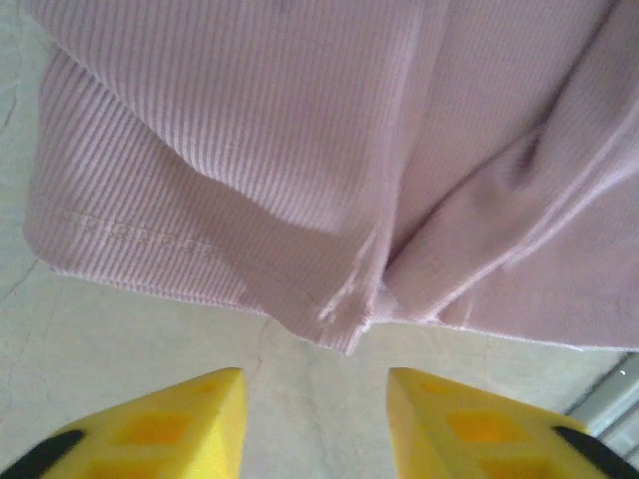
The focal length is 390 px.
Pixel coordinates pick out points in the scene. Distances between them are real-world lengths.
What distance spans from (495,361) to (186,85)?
0.485 ft

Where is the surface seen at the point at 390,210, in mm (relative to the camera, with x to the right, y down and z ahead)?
(22, -9, 110)

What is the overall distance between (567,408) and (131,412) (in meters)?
0.189

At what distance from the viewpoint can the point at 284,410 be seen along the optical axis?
5.99 inches

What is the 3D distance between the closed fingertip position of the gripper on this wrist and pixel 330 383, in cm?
6.0

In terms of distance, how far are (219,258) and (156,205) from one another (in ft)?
0.076

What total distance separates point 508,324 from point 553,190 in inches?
2.13

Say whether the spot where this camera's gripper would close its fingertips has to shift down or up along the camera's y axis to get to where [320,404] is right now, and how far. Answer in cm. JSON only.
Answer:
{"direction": "down", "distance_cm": 2.9}

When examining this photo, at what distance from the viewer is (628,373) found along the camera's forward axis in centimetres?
17.1

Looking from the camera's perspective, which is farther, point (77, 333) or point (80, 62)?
point (77, 333)

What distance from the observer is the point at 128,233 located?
109 mm

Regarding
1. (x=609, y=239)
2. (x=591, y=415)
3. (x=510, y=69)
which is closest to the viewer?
(x=510, y=69)

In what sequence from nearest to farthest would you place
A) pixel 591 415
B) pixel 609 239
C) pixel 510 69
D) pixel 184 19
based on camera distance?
1. pixel 184 19
2. pixel 510 69
3. pixel 609 239
4. pixel 591 415

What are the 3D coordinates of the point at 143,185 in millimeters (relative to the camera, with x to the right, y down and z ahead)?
(-46, -15, 105)

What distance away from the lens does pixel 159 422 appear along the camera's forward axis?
0.070 m

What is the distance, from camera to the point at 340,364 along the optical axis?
145mm

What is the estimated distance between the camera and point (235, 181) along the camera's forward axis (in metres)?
0.100

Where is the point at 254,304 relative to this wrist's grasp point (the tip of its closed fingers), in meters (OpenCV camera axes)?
(-0.019, -0.015, 0.028)

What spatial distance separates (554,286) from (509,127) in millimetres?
66

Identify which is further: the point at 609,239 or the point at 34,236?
the point at 609,239

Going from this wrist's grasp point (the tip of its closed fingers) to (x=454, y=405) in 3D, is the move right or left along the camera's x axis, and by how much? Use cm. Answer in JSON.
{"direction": "right", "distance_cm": 2.5}

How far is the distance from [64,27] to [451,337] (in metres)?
0.147

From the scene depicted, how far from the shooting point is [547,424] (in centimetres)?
6.4

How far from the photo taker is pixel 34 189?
0.102m

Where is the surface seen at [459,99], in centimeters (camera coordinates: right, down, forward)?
(4.0, -3.9, 10.6)

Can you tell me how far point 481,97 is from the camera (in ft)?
0.350
